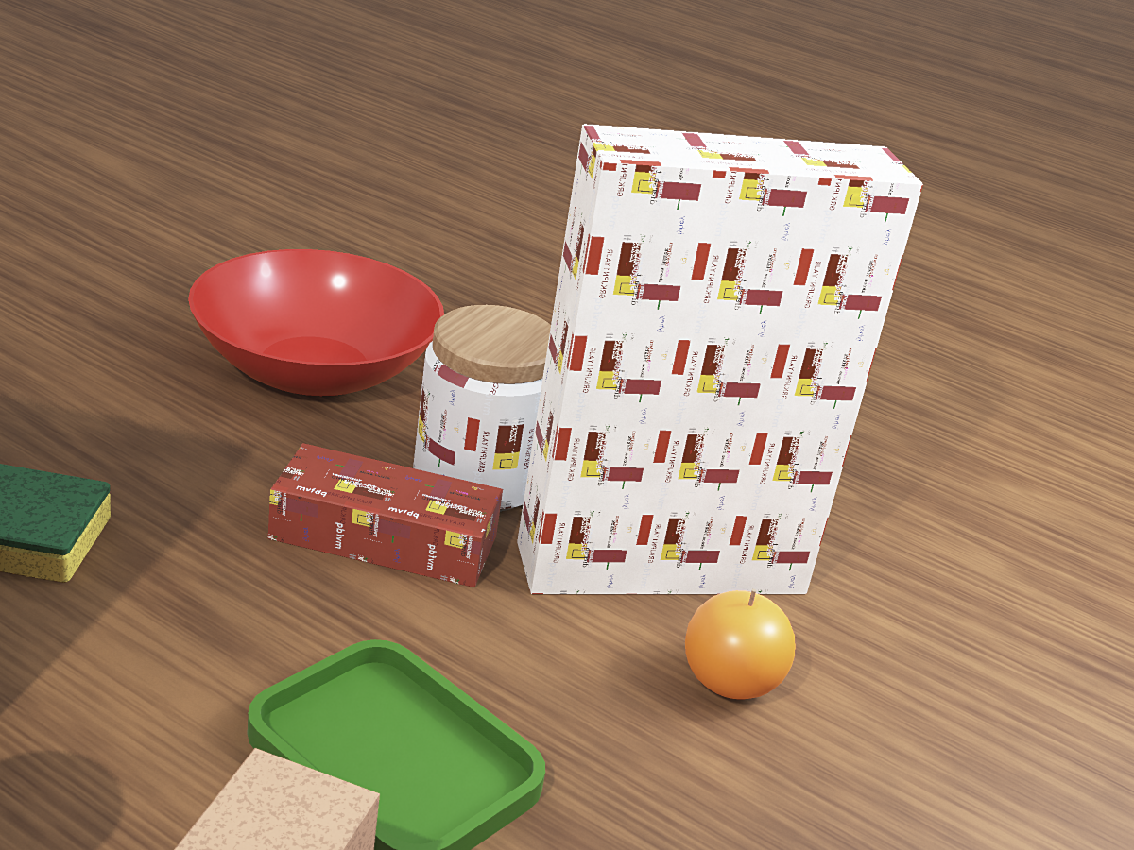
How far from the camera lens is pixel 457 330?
93.0cm

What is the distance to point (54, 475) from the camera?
88.0 cm

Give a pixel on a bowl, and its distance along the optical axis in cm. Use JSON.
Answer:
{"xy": [315, 318], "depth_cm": 113.0}

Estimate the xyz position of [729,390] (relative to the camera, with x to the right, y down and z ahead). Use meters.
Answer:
(0.092, -0.020, 0.838)

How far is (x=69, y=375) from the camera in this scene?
1.028 meters

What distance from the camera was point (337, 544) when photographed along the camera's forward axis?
2.922ft

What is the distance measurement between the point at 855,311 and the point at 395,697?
1.084 feet

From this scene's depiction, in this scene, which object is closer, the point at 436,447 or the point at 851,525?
the point at 436,447

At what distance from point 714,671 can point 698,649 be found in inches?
0.60

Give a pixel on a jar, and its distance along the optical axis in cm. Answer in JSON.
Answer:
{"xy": [482, 398], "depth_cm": 90.8}

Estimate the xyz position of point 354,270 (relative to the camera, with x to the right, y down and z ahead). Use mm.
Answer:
(-163, -119, 1138)

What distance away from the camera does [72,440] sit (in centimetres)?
96.0

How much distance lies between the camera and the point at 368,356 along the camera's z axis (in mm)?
1104

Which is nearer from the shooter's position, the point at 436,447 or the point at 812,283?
the point at 812,283

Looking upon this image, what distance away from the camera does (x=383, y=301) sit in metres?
1.130

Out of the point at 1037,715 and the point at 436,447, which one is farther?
the point at 436,447

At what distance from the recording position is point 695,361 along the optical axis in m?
0.823

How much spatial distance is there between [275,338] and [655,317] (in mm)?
403

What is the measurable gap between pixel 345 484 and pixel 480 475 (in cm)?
9.0
